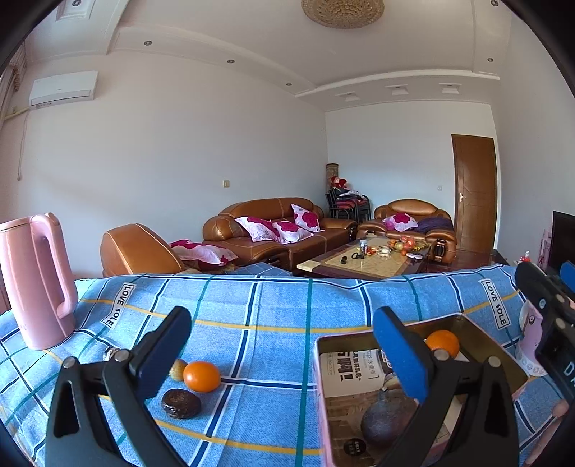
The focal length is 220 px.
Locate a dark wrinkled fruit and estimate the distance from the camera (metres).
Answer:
(180, 403), 0.144 metres

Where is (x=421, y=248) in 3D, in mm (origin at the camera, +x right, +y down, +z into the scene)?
(1314, 28, 1761)

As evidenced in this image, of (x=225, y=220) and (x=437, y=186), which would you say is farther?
(x=437, y=186)

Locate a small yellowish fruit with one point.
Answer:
(178, 369)

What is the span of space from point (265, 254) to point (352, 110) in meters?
3.738

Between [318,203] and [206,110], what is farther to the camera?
[318,203]

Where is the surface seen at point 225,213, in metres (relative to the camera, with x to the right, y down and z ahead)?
(-0.658, -0.377, 2.533)

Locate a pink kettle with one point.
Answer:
[34,280]

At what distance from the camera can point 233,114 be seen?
2537 mm

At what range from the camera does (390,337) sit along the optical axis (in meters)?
0.087

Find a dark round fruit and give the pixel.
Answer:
[386, 419]

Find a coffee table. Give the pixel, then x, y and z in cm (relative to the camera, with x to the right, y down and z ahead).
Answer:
[370, 259], at (66.6, 10.0, 154.7)

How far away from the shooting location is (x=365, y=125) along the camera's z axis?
144.50 inches

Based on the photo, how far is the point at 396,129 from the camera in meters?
3.309

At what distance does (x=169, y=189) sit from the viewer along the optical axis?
2.101 meters

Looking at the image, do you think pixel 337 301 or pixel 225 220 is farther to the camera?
pixel 225 220

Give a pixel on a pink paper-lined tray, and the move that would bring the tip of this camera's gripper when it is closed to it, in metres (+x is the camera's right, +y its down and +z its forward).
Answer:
(317, 354), offset (0.033, 0.065, 0.052)

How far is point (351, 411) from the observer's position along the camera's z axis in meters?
0.152

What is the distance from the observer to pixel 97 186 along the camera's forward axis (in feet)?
4.884

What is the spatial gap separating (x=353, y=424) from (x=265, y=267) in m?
1.326

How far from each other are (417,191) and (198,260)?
12.338ft

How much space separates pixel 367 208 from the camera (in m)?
3.838

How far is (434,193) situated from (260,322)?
411.2cm
